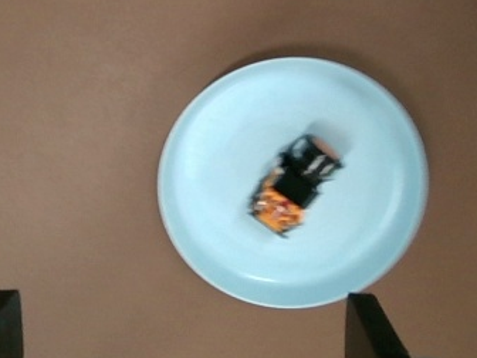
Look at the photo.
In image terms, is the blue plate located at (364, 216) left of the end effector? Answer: no
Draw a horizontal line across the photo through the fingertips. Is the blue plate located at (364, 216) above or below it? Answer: above
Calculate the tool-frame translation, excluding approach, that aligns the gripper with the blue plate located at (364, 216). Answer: right by 0.116 m and down by 0.032 m
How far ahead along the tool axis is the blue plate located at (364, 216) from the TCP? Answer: ~0.234 m
